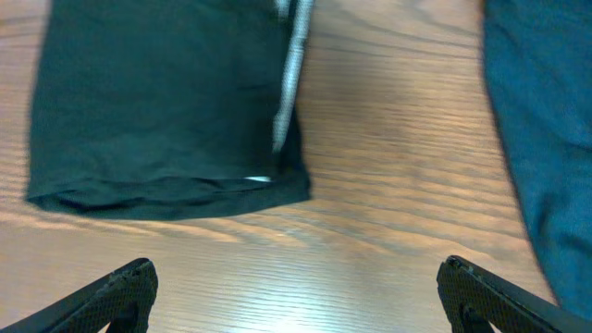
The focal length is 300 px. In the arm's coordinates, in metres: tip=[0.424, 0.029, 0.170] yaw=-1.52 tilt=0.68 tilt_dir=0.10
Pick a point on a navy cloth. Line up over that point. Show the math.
Navy cloth: pixel (537, 29)
Spot straight below the gripper: (305, 249)
Error right in the picture ≈ 0.232 m
Error up in the picture ≈ 0.212 m
Picture right, in the arm's axes = (cos(yaw), sin(yaw)) = (cos(-1.52), sin(-1.52)) = (0.051, -0.999)
Picture up, in the arm's axes = (-sin(yaw), cos(yaw)) = (0.999, 0.051)
Move = error right * picture right + error up * picture up = 0.232 * (0.051, -0.999) + 0.212 * (0.999, 0.051) = (0.224, -0.221) m
Target = tip + move = (0.424, 0.029) + (0.224, -0.221) = (0.648, -0.192) m
Length of the move = sqrt(0.224^2 + (-0.221)^2) = 0.315 m
Already lined up (within 0.02 m)? 0.315 >= 0.02, so no
